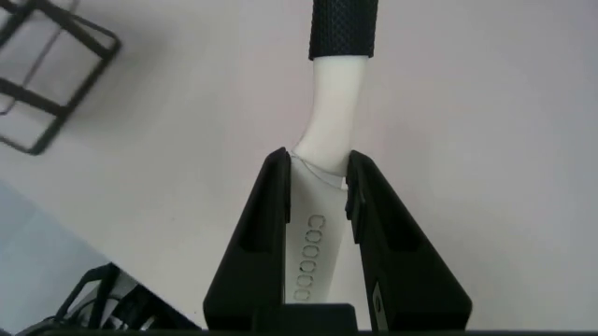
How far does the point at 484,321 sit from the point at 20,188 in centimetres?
50.0

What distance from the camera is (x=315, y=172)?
0.436 feet

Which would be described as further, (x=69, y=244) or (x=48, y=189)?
(x=69, y=244)

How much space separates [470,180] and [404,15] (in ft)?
0.66

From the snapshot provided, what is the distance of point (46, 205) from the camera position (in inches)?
12.84

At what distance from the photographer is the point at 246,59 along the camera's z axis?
34.5 centimetres

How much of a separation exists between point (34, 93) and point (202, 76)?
186mm

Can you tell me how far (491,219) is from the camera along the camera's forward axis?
30.4 cm

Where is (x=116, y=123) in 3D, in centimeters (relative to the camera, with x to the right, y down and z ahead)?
(-20.1, -5.0, 33.7)

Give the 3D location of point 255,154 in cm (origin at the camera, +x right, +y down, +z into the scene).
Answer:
(-4.4, -1.5, 32.4)

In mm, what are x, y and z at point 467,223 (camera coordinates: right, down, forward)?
(171, 56, 304)

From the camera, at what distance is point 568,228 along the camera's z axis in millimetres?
301

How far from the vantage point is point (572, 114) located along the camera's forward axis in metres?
0.32

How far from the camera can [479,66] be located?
1.092ft

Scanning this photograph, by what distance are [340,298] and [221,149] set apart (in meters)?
0.19

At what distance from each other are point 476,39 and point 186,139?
341mm

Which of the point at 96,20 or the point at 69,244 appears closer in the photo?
the point at 96,20

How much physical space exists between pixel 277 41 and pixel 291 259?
0.28 meters

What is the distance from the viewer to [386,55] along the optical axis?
339mm

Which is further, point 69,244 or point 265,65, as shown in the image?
point 69,244

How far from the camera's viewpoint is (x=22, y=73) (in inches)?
13.73
